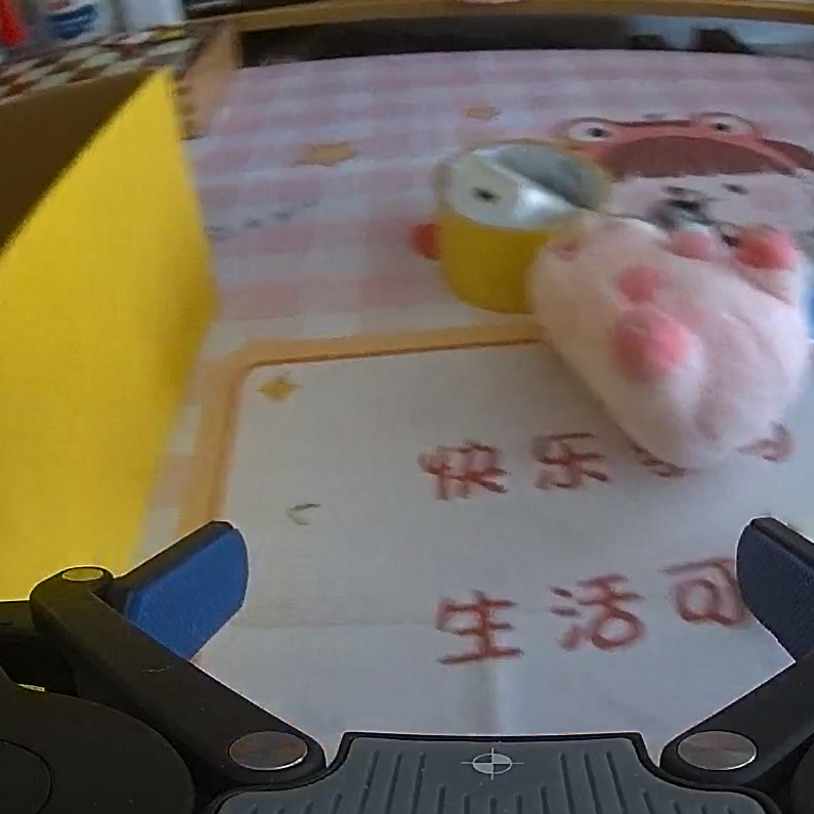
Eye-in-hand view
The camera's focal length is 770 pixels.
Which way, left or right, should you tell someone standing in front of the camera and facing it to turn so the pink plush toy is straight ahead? left
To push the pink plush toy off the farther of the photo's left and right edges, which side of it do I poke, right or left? right
